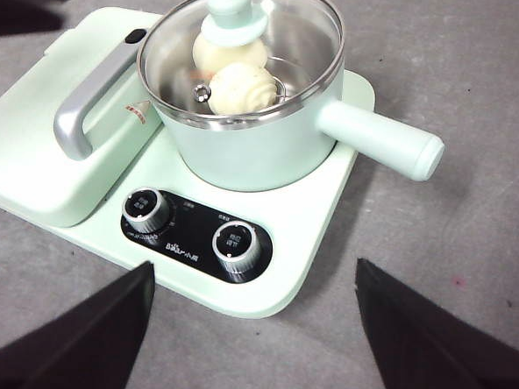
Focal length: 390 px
> The flat grill lid should sit in the middle of the final image. Adding canvas is not allowed, only trimming: which side, left or right?
right
> If someone said the ridged bun is to the right of the flat grill lid in this photo, would they be wrong?
no
